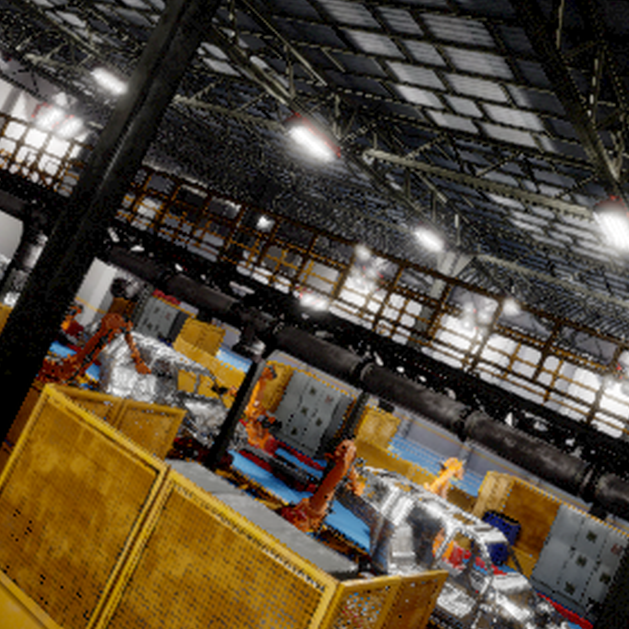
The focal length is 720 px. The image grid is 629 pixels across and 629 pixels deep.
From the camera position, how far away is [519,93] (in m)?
12.5

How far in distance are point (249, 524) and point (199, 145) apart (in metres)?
29.8

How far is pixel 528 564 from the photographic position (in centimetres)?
1890

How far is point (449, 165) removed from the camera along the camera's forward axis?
18908 mm

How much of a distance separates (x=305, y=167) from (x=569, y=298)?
12.0 m

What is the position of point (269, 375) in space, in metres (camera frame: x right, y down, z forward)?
(-0.99, 1.53, 18.69)

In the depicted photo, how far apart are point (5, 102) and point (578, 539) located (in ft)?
102

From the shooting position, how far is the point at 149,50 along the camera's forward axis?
9.53m

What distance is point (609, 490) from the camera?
9002 mm

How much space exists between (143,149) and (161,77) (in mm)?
934

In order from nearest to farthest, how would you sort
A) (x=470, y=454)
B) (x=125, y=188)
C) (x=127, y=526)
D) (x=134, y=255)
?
(x=127, y=526)
(x=125, y=188)
(x=134, y=255)
(x=470, y=454)

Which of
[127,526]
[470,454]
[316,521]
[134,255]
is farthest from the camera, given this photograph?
[470,454]

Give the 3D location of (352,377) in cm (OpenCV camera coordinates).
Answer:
(70, 101, 1169)

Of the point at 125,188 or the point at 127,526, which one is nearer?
the point at 127,526

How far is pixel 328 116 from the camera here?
18.2 meters

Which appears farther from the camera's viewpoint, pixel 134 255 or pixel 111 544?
pixel 134 255

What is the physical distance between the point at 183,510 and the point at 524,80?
30.2 ft

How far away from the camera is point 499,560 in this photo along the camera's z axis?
18.5 m

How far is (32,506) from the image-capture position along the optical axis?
752 centimetres

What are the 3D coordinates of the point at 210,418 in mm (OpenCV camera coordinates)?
(-2192, 2331, 16902)

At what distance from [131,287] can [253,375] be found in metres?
9.76

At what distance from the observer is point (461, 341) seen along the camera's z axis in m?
39.3

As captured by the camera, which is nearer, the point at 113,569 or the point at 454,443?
the point at 113,569
